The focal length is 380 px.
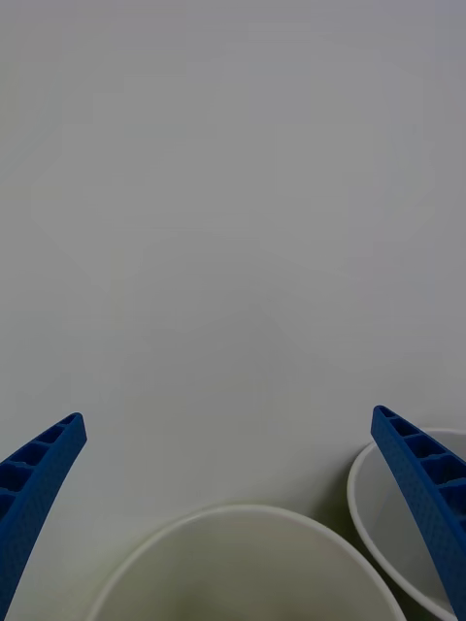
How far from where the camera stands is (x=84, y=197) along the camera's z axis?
0.742 feet

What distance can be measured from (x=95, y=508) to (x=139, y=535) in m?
0.05

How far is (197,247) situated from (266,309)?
0.07 m

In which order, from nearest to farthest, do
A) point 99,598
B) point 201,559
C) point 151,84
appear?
point 151,84, point 99,598, point 201,559

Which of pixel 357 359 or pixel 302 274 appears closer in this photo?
pixel 302 274

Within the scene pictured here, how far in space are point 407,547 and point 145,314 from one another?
335 millimetres

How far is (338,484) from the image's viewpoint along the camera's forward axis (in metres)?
0.38

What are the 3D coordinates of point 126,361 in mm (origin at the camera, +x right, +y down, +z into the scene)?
(-70, 33, 254)

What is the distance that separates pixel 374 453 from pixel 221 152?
1.015ft

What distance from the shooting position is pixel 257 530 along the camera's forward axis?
1.030 ft

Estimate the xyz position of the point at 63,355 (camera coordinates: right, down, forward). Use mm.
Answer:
(-104, 27, 236)

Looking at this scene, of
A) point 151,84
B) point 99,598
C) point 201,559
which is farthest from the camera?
point 201,559

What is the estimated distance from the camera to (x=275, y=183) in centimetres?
27.6

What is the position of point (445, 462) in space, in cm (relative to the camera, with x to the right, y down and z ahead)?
(5.9, 4.2, 10.5)

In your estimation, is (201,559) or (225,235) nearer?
(225,235)

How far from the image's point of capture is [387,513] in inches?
14.46

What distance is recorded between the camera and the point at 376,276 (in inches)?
13.17

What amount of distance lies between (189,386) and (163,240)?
10.6 cm

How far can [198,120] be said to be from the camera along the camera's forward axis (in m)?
0.25

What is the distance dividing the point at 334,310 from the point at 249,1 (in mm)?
231

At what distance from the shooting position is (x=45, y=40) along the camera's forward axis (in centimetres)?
20.8

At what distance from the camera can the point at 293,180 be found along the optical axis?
28.2cm
